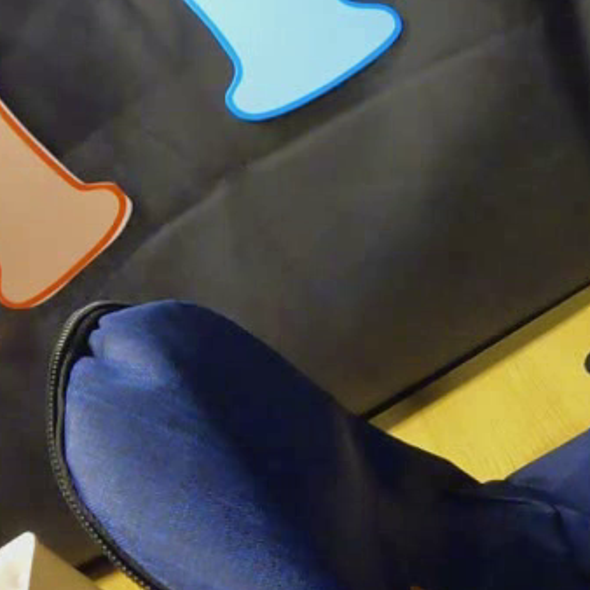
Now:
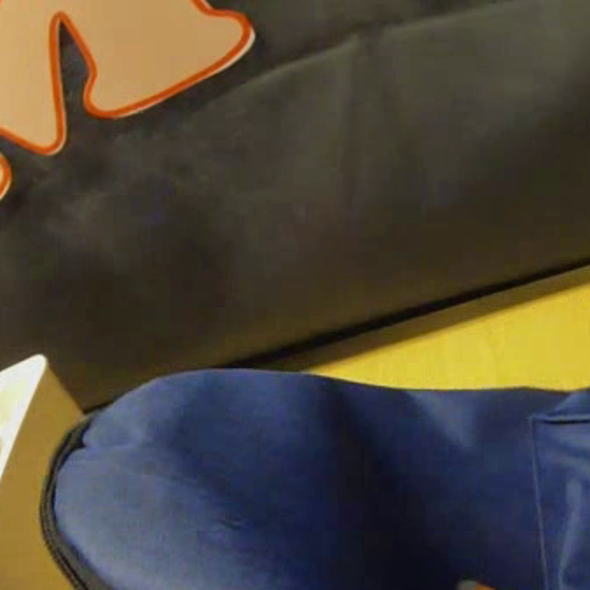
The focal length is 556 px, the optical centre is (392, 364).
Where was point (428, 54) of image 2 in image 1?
[293, 181]
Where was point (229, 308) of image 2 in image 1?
hidden
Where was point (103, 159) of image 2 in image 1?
[31, 345]
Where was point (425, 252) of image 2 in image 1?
[350, 364]
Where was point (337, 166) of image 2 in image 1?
[243, 307]
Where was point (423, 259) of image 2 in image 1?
[350, 371]
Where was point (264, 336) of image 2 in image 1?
hidden
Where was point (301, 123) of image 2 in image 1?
[197, 274]
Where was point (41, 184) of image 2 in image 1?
out of view
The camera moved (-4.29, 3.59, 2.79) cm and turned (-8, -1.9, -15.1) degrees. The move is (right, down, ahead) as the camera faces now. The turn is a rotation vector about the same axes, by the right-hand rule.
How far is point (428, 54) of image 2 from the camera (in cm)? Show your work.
Match in image 1: (293, 181)
Lens distortion: too large to triangulate
Depth by eye ≈ 38.6 cm
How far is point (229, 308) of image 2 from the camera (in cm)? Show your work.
Match in image 1: hidden, so can't triangulate
Depth by eye ≈ 53.7 cm
